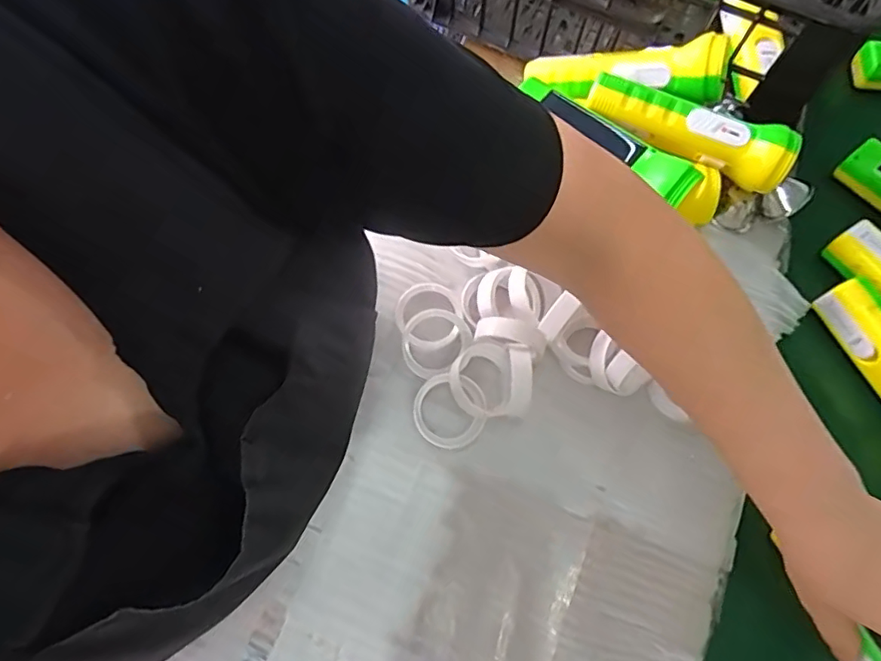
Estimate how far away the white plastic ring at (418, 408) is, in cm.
40.9
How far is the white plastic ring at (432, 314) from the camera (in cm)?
43.4
